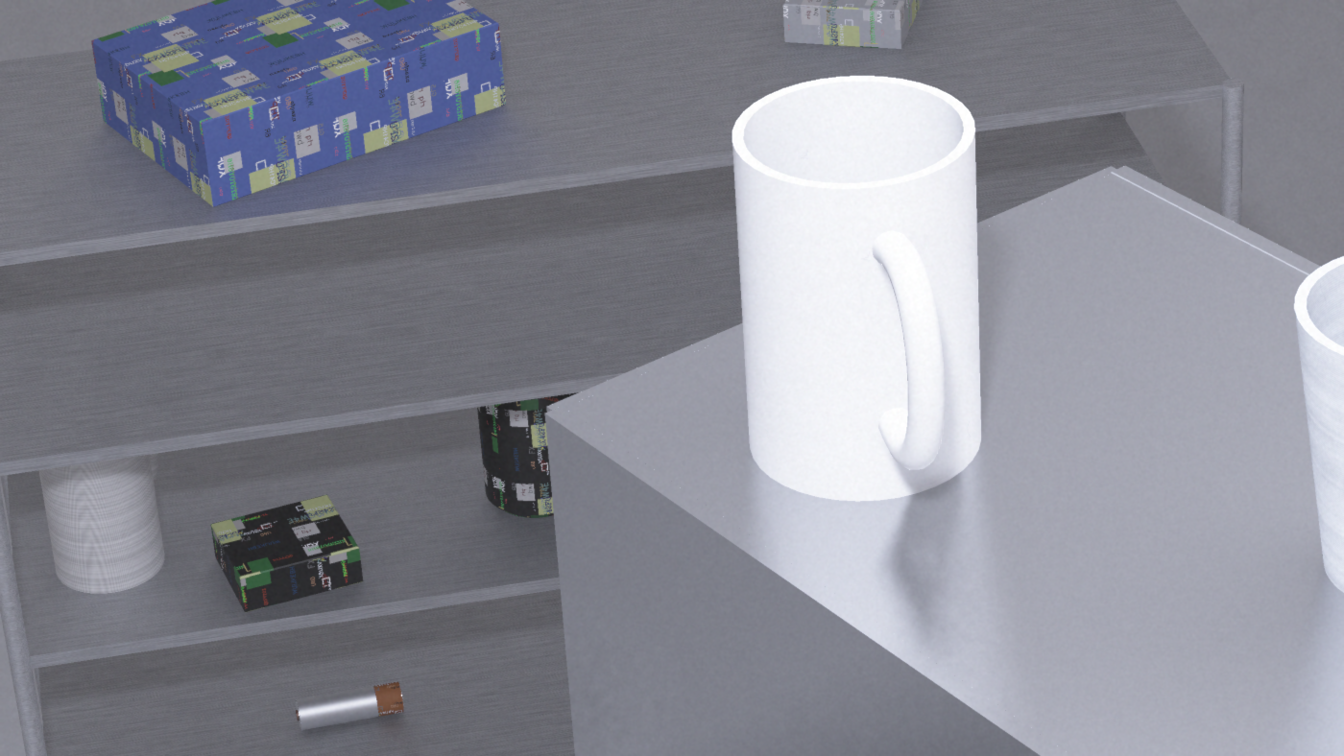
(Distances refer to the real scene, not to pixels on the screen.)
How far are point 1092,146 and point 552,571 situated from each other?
48.2 cm

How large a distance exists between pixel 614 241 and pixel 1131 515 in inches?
59.37

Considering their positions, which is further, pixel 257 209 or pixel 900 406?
pixel 257 209

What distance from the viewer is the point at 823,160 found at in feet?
3.658

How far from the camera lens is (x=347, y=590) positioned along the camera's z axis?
250.3 centimetres

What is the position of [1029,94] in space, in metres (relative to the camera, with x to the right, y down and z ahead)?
(0.221, -0.175, 2.411)

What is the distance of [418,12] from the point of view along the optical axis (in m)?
2.428

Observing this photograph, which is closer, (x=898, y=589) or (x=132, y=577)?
(x=898, y=589)

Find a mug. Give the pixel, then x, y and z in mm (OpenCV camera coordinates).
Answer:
(859, 286), at (51, -25, 1064)

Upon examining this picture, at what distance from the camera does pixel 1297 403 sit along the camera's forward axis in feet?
3.712

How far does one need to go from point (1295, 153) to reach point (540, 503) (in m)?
1.519

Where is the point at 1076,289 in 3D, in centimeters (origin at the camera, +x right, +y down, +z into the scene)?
(12.4, -2.7, 119.5)

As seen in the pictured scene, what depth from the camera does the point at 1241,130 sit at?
2.421m

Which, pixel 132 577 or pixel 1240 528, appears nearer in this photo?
pixel 1240 528

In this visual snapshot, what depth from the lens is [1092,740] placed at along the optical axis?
39.30 inches

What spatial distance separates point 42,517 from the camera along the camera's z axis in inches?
102.29

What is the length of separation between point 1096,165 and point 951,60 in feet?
0.701

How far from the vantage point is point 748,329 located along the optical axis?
109.8 centimetres
